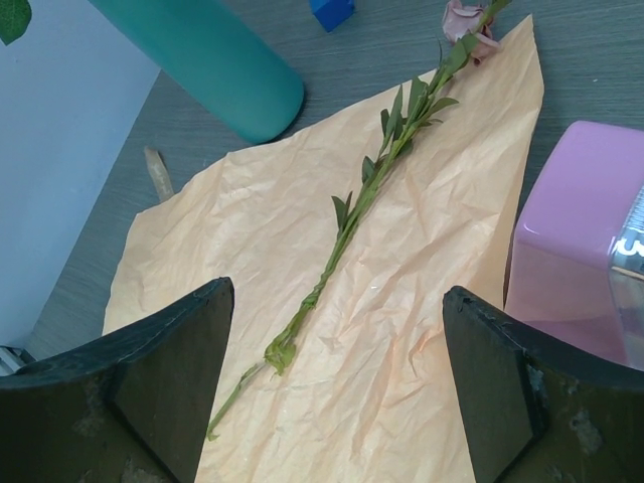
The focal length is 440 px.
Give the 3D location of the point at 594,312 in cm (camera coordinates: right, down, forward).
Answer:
(7.7, 2.0, 11.8)

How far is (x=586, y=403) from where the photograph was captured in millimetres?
60

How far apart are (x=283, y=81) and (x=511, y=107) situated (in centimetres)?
24.8

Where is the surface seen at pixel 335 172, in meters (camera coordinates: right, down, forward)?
(0.014, -0.068, 0.433)

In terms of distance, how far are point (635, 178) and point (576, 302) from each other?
0.127 ft

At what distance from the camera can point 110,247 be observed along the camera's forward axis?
636 mm

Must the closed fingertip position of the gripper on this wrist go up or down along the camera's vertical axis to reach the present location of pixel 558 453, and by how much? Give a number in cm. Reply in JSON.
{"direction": "down", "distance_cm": 1.8}

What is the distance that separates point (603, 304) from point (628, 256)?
0.070 feet

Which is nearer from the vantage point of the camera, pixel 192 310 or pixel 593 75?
pixel 192 310

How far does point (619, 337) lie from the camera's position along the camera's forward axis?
122 mm

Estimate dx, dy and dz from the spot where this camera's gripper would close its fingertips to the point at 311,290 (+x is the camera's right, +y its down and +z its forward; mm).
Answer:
(-14, 27, 245)

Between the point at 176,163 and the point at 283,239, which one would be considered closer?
the point at 283,239

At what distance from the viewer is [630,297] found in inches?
4.02

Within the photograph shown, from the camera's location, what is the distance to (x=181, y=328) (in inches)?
4.19

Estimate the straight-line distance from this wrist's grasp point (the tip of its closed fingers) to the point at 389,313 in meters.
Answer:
0.20

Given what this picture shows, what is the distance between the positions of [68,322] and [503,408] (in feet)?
2.21

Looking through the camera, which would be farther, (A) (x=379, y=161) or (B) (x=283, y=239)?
(B) (x=283, y=239)

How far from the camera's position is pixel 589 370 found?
2.83 inches

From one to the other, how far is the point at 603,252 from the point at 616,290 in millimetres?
12

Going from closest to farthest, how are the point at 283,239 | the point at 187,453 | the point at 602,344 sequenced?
the point at 187,453 → the point at 602,344 → the point at 283,239

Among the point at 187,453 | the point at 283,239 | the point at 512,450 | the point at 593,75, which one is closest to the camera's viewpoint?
the point at 512,450

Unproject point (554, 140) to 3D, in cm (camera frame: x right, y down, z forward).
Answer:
(17.5, -7.6, 31.6)

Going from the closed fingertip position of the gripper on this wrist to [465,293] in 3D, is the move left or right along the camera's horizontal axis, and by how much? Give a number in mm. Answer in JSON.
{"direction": "right", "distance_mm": 38}

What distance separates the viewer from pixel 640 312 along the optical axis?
105 mm

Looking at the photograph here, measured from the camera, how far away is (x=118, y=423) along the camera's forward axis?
0.256 feet

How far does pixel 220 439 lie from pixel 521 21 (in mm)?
441

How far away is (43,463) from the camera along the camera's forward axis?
0.206 feet
